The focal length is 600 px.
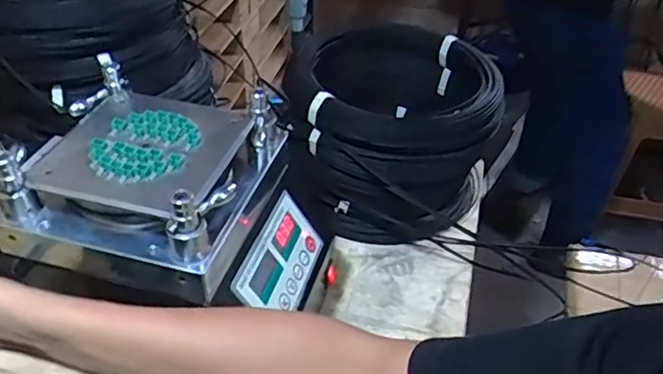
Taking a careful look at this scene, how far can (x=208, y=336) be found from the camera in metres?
0.387

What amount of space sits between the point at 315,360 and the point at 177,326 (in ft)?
0.306

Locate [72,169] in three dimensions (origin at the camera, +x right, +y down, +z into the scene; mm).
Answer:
(-243, -16, 559)

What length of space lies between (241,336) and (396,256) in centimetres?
49.7

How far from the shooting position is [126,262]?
1.760 ft

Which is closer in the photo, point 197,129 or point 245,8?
point 197,129

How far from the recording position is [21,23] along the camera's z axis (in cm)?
75.5

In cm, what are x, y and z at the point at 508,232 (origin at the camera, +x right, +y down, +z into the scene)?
(62.6, 16.2, 211.8)

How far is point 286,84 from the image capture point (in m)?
0.856

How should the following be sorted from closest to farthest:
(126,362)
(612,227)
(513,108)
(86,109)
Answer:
(126,362) → (86,109) → (612,227) → (513,108)

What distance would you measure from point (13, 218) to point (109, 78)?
0.189 metres

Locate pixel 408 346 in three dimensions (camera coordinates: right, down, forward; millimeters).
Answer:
(49, 101, 380)

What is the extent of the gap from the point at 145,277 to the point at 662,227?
76.20 inches

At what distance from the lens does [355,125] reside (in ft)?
2.548

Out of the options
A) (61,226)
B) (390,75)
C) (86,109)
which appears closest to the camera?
(61,226)

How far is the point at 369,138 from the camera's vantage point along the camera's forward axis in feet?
2.533

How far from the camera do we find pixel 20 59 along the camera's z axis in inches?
31.25

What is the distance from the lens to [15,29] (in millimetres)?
761

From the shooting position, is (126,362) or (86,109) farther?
(86,109)

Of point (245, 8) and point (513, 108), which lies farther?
point (513, 108)

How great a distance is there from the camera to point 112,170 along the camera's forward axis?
557 mm

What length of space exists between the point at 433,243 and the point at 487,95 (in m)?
0.225

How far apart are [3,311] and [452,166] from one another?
0.611 meters
